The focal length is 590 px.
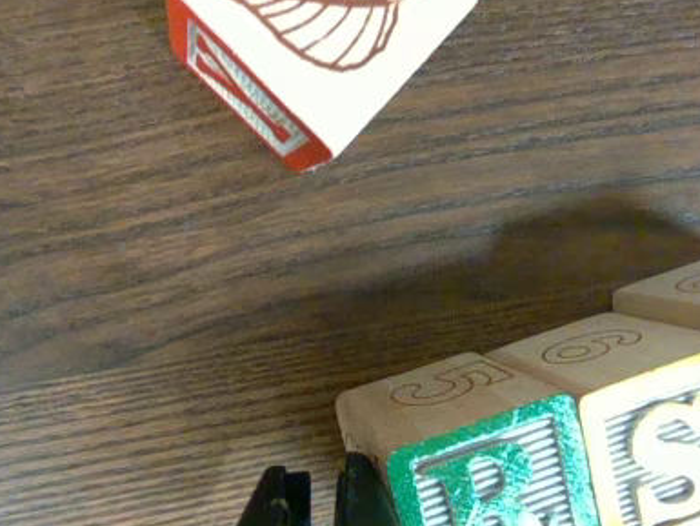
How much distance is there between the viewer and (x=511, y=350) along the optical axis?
0.116 meters

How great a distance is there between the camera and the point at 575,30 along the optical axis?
4.79 inches

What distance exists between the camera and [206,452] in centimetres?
10.7

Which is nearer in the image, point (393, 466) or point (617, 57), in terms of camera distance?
point (393, 466)

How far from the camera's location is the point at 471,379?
10.2 cm

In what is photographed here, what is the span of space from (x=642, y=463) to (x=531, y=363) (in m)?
0.023

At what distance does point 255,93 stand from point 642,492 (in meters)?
0.084

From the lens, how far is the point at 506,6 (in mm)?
118

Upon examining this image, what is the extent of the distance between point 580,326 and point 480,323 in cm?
1.9

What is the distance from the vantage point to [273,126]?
0.303ft

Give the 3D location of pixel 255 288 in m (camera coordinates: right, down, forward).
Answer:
(-0.018, 0.005, 0.108)

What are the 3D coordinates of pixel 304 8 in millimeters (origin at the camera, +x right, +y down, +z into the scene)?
(-6, -33, 77)

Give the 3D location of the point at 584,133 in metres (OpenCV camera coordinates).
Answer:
(0.047, -0.026, 0.123)

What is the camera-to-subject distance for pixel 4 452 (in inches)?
3.87

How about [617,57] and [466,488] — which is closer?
[466,488]

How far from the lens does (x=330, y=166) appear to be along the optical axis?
11.0cm

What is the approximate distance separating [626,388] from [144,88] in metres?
0.092

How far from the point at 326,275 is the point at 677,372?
0.059 meters

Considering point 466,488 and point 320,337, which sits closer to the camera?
point 466,488

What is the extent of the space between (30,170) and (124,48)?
0.027 meters

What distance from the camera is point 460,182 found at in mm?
117
